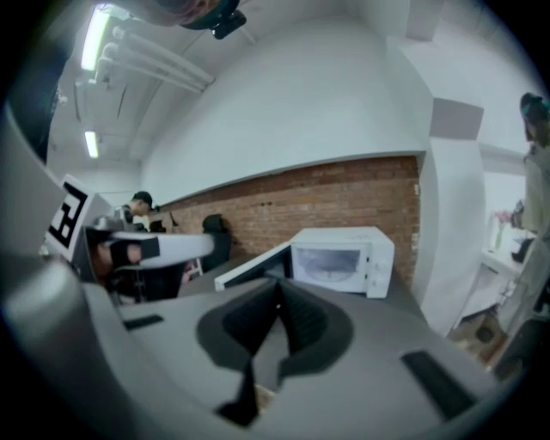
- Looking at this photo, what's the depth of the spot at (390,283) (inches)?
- 18.3 inches
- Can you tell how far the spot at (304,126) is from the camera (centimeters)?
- 70.7 centimeters
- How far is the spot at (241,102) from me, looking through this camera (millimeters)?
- 896 millimeters
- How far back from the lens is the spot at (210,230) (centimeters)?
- 123.7 centimeters
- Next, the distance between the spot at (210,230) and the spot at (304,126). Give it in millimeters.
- 1226 millimeters
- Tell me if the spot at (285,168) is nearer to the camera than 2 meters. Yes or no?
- Yes
